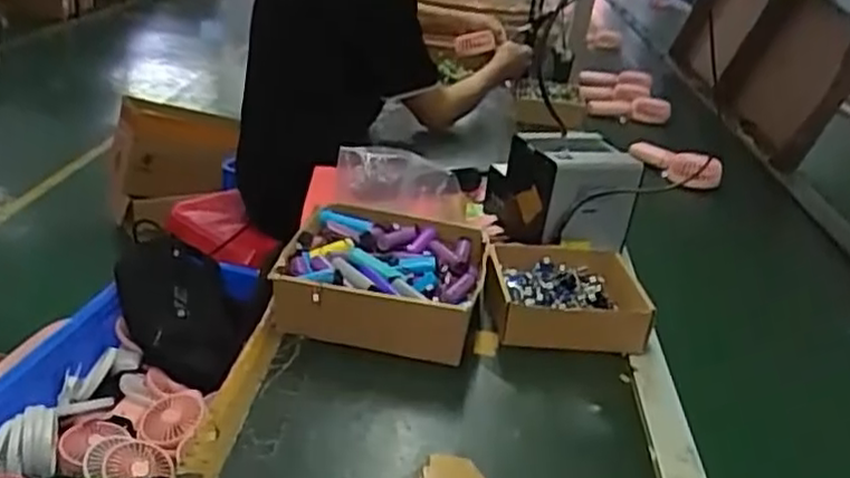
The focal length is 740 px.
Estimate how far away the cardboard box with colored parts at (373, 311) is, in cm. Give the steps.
Endpoints: (274, 265), (476, 303)
True span ≈ 23.1 cm
Span in the image = √((476 - 274)² + (303 - 265)²) = 206 px
Distance from the camera = focal length · true span / span in the image = 740 · 23.1 / 206 = 83.0 cm
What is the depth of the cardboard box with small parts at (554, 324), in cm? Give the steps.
Endpoints: (484, 295), (654, 306)
True span ≈ 19.8 cm
Span in the image = √((654 - 484)² + (306 - 295)²) = 170 px
Distance from the camera = focal length · true span / span in the image = 740 · 19.8 / 170 = 86.2 cm
